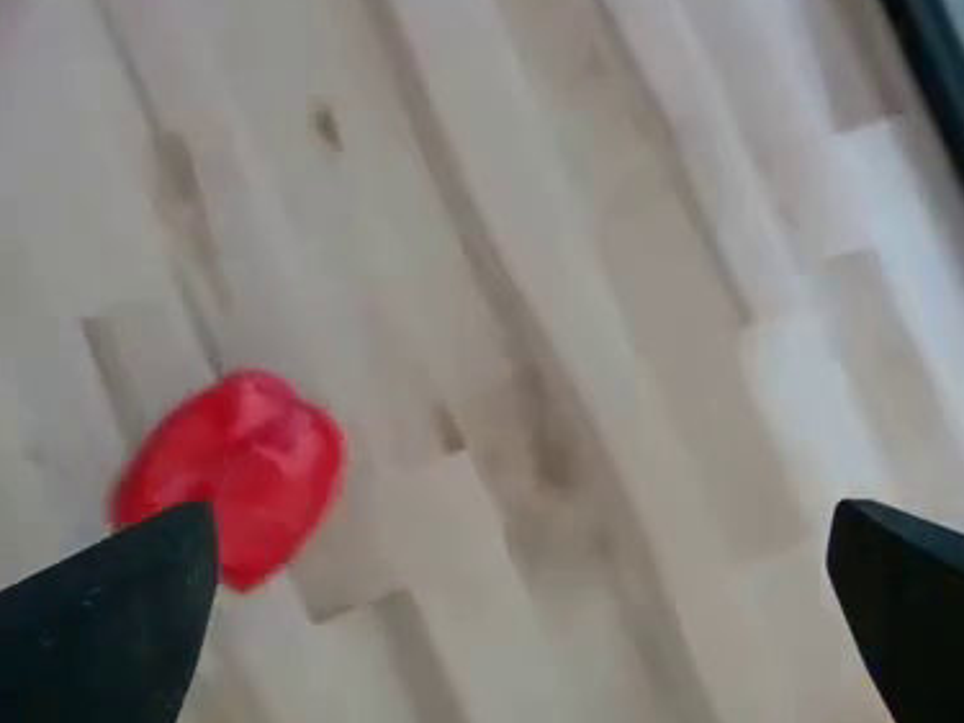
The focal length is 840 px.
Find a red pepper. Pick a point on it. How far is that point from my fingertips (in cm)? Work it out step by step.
Where the fingertips would meet: pixel (551, 554), depth ≈ 10.9 cm
Red pepper: pixel (245, 448), depth ≈ 28.9 cm
Ahead = object depth - fingertip depth = 28.9 - 10.9 = 18.0 cm
Right of the fingertips ≈ -8.8 cm
Down from the fingertips ≈ -0.6 cm
Total distance = sqrt(ahead^2 + right^2 + down^2) = sqrt(18.0^2 + (-8.8)^2 + (-0.6)^2) = 20.0 cm
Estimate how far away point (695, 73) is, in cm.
39.7
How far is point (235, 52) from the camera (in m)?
0.369
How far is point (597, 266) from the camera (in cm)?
38.1
